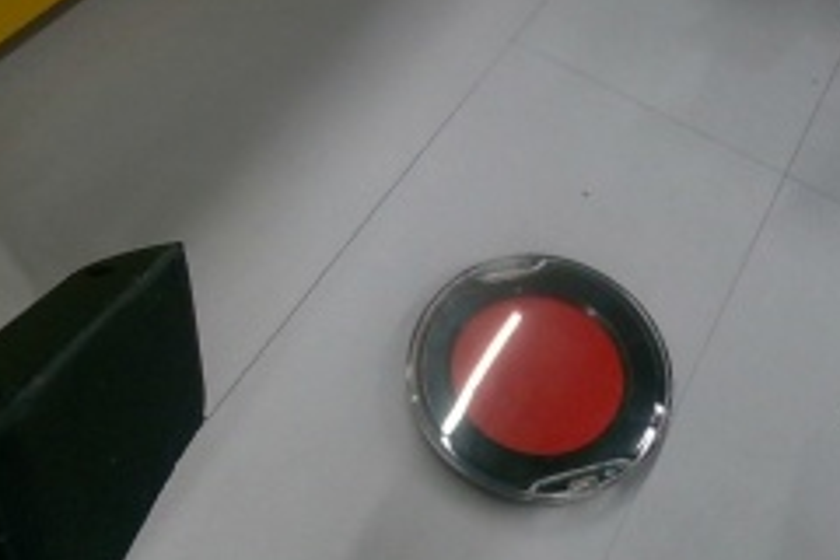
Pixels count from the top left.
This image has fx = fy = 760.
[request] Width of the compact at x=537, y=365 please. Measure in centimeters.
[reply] About 6.2 centimeters, judging by the image.
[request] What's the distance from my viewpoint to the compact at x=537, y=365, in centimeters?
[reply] 17.8 centimeters.
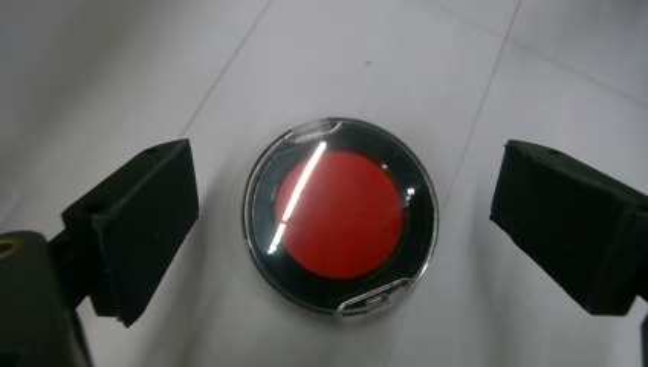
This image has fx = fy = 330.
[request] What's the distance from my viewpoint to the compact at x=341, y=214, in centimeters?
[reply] 10.5 centimeters.
